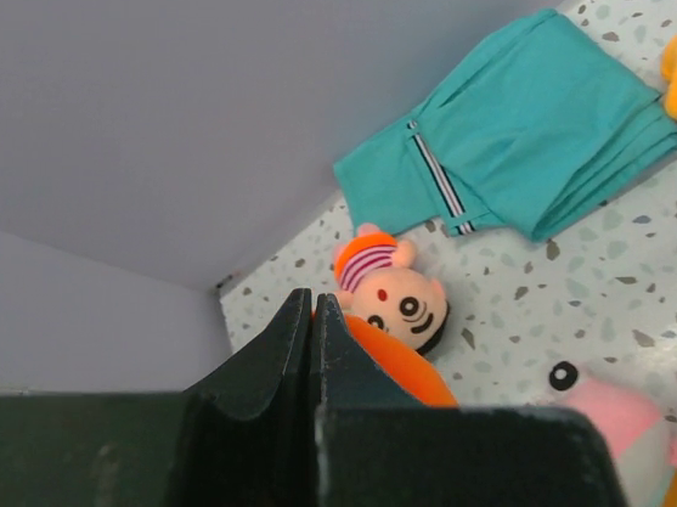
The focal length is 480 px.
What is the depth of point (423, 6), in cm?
57.4
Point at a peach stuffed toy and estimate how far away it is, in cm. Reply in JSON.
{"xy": [384, 293], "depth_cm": 52.5}
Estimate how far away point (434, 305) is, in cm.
51.9
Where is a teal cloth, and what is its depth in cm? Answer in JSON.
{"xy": [541, 127], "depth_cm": 52.6}
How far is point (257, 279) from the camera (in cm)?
78.6
